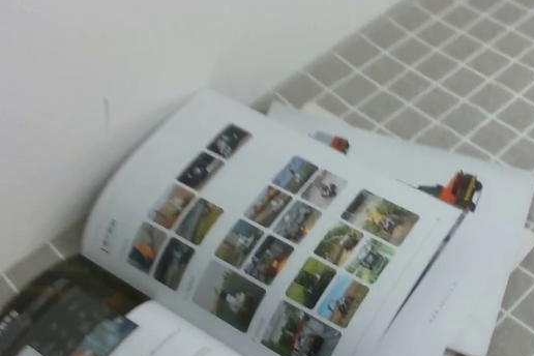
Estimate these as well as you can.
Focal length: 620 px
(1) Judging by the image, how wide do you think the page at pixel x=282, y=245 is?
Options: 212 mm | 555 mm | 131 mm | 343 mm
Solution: 212 mm
